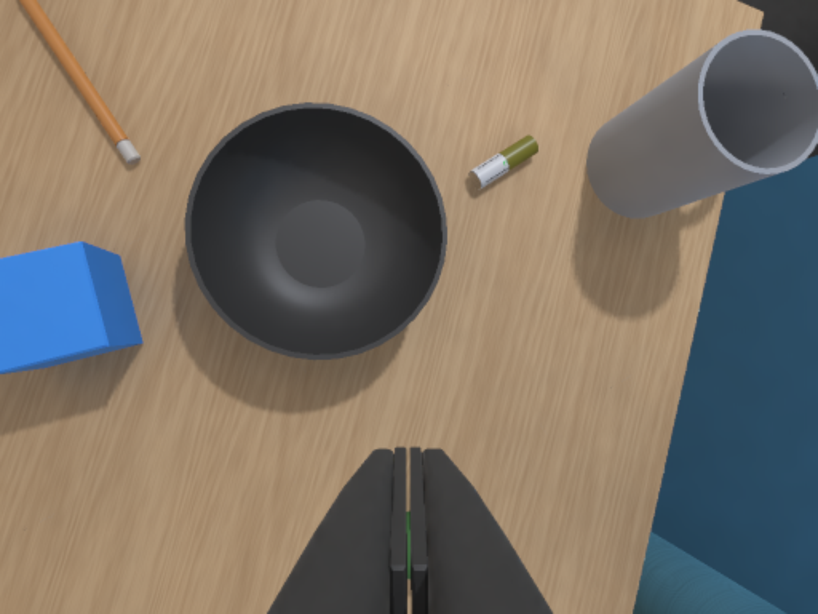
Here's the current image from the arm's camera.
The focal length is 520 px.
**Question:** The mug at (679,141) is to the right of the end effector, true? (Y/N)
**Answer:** Y

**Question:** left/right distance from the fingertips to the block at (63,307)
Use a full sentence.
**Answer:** For the fingers to line up with the block at (63,307), the hand should shift 17.4 cm to the left.

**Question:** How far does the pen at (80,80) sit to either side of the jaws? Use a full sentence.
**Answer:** The lateral move that lines the hand up with the pen at (80,80) is 19.6 cm to the left.

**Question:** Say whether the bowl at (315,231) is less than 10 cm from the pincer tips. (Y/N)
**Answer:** N

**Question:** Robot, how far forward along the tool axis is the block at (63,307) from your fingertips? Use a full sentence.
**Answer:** Ignoring sideways offset, the block at (63,307) is ahead of the fingertips along the gripper's axis by 16.2 cm.

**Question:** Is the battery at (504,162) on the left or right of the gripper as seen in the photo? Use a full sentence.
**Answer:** The battery at (504,162) is positioned to the gripper's right.

